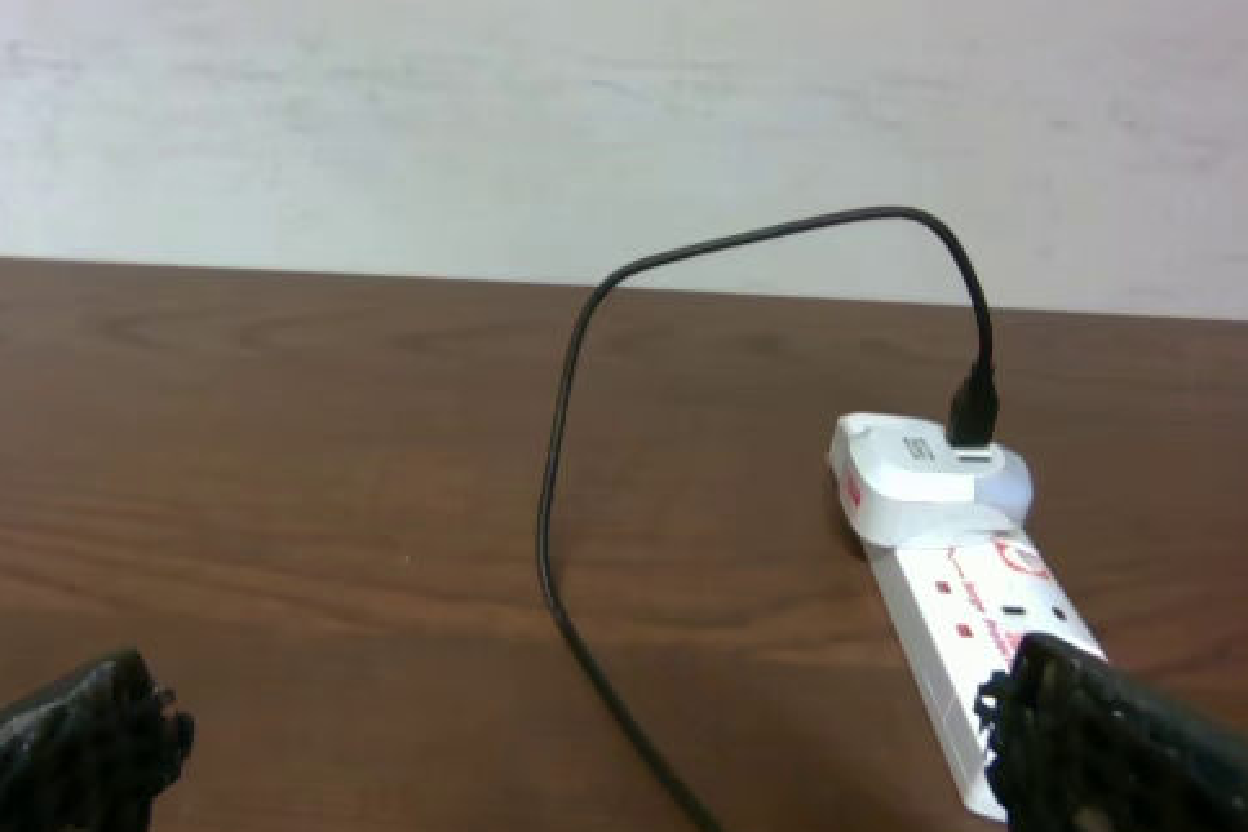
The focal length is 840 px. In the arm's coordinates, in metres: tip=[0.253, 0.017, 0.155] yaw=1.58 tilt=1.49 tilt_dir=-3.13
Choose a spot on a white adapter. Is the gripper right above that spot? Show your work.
White adapter: at (936, 499)
Where the gripper would land: below the image
Error right in the image: about 0.143 m
Error up in the image: about 0.202 m
Image right, in the arm's axes = (cos(yaw), sin(yaw)) = (cos(1.58), sin(1.58)) = (-0.009, 1.000)
Image up, in the arm's axes = (-sin(yaw), cos(yaw)) = (-1.000, -0.009)
Move = error right * image right + error up * image up = 0.143 * (-0.009, 1.000) + 0.202 * (-1.000, -0.009) = (-0.203, 0.141) m
Target = tip + move = (0.253, 0.017) + (-0.203, 0.141) = (0.050, 0.158) m
Distance to move = sqrt((-0.203)^2 + 0.141^2) = 0.247 m
Lined up (within 0.02 m)? 0.247 >= 0.02, so no
